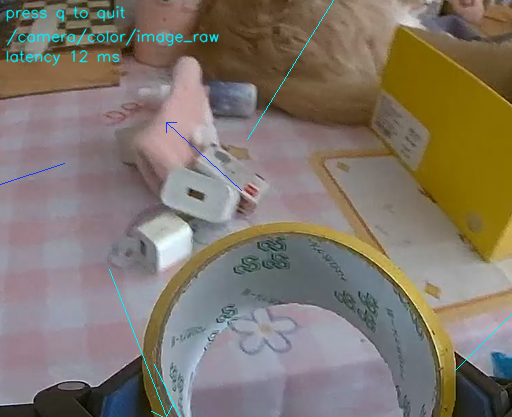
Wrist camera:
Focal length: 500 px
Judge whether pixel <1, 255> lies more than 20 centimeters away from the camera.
Yes.
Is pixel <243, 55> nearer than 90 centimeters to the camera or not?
Yes.
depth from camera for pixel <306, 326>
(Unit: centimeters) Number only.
29.7
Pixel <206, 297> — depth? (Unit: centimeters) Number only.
14.3
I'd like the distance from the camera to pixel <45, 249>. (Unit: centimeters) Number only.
32.2
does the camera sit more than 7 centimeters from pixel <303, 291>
Yes.
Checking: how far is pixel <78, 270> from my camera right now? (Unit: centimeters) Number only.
31.2
